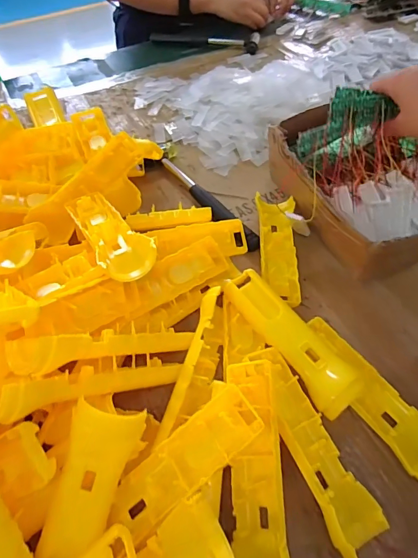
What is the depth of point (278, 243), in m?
0.48
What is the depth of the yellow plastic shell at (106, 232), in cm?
41.9
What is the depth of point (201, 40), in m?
0.86
